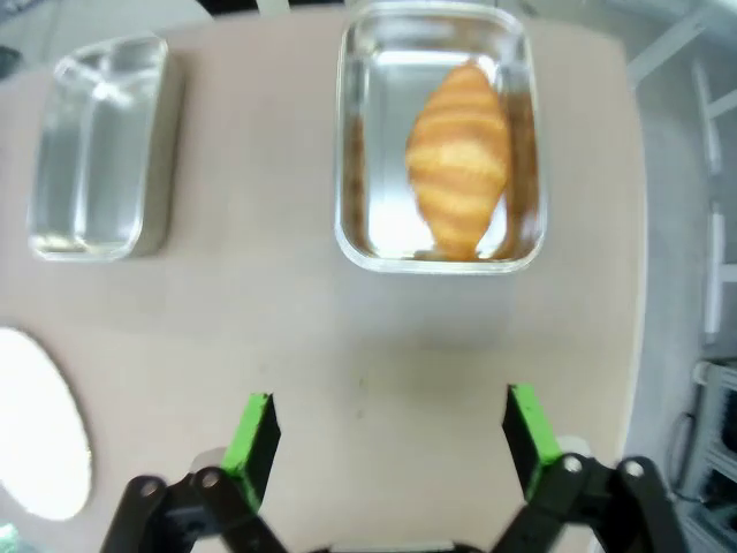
### Camera distance of the point at (333, 360)?
1) 30.4 centimeters
2) 65.9 centimeters
3) 142.7 centimeters
1

### How far is the bread at (460, 156) from where the picture was taken?
1) 24.6 centimeters
2) 14.4 centimeters
3) 42.2 centimeters
1

### Based on this photo, what's the distance between the bread at (460, 156) and the point at (537, 319)?
1) 47.8 centimeters
2) 25.4 centimeters
3) 13.5 centimeters
3

### Checking: how far is the point at (525, 358) from my camera right now?
1) 29.5 centimeters
2) 314.0 centimeters
3) 64.9 centimeters
4) 142.7 centimeters
1

